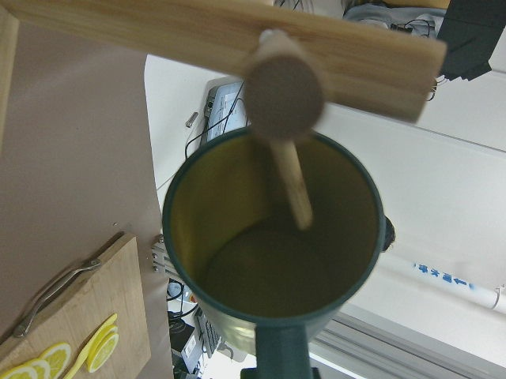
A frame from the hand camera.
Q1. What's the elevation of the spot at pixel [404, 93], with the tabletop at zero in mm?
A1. 285

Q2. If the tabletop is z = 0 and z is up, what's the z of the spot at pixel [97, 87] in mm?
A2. 0

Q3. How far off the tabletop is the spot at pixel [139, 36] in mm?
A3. 196

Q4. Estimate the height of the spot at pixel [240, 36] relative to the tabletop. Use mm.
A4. 234

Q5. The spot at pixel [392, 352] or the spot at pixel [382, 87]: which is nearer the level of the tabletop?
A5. spot at pixel [382, 87]

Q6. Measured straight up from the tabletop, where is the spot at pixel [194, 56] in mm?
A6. 218

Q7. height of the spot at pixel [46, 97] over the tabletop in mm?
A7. 0

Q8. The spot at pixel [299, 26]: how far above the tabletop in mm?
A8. 251

